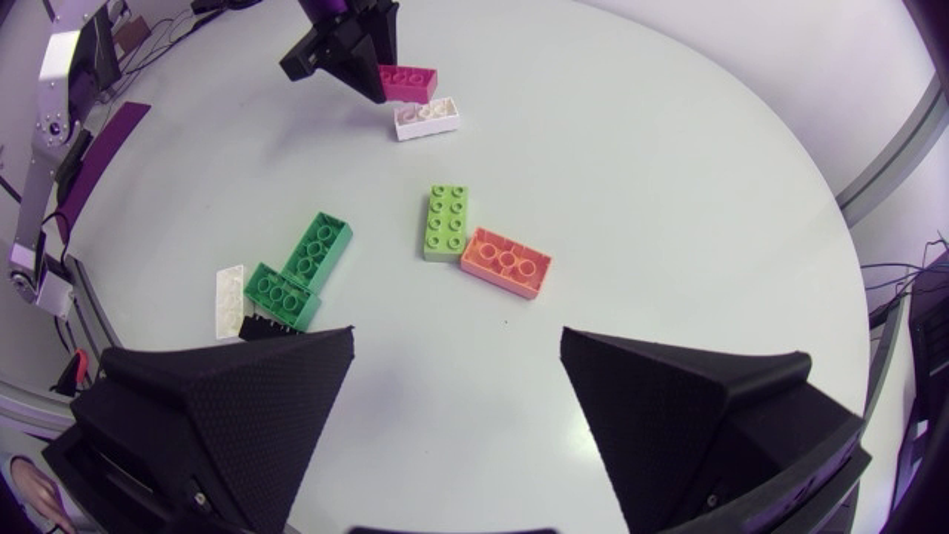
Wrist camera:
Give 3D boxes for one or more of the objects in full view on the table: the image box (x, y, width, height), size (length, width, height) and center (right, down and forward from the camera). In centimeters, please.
- lime green toy brick: [282, 212, 71, 82], [6.2, 3.8, 2.3], [-12.8, -1.1, 26.0] cm

